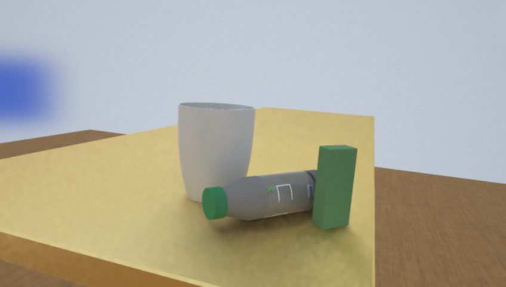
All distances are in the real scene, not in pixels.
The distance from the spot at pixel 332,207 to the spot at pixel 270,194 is 2.4 inches.
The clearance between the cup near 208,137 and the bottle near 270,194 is 0.8 inches.
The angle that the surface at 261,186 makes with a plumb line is 49 degrees.
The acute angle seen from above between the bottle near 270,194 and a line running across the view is 31 degrees.
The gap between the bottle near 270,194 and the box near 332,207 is 0.5 inches.
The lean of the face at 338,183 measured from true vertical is 0 degrees.
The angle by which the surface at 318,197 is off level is 90 degrees.
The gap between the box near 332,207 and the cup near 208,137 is 3.3 inches.
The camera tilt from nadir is 79 degrees.
